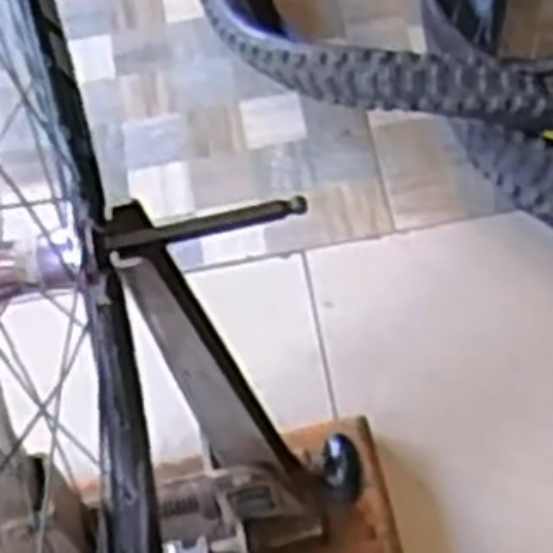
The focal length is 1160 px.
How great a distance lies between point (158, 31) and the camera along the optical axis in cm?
133.5

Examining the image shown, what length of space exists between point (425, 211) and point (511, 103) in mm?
168

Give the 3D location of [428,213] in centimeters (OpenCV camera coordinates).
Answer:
(15.8, -6.5, 119.3)

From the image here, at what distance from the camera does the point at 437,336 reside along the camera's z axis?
3.604ft

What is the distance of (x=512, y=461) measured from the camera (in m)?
1.066

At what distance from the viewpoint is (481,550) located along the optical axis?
103.5cm

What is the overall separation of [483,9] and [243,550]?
0.658 meters

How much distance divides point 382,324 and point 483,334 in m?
0.099

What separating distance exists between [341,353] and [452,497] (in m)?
0.170

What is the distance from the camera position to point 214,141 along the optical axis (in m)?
1.253

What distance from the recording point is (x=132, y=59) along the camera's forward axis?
1.307 m

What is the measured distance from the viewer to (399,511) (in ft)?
3.453

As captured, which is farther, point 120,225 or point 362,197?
point 362,197

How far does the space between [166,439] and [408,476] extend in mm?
229

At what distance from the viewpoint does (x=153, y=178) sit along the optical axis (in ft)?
4.071

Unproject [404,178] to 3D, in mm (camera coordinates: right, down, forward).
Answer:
(135, -102, 1211)

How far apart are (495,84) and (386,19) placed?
0.272m

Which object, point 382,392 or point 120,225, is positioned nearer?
point 120,225

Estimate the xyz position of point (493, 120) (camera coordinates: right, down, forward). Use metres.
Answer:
(0.210, -0.150, 1.108)

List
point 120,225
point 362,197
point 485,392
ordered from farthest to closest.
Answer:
1. point 362,197
2. point 485,392
3. point 120,225

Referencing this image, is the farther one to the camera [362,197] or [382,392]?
[362,197]

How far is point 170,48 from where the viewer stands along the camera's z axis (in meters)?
1.318

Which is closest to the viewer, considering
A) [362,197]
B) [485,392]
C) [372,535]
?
[372,535]
